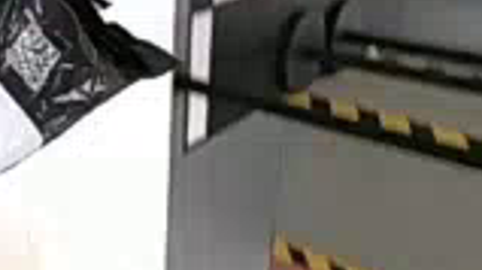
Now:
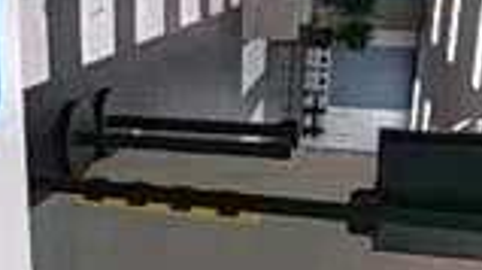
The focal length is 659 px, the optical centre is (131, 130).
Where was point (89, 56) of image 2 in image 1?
out of view
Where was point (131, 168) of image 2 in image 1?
[360, 91]
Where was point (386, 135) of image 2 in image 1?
out of view
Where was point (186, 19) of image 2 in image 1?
out of view
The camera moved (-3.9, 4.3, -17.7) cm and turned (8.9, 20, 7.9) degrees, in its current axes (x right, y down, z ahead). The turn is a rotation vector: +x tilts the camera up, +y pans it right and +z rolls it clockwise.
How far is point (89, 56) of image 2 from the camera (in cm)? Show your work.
Same point in image 1: out of view, so can't triangulate
Estimated depth ≈ 285.1 cm
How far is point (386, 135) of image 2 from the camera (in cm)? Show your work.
Same point in image 1: out of view, so can't triangulate
Estimated depth ≈ 172.7 cm
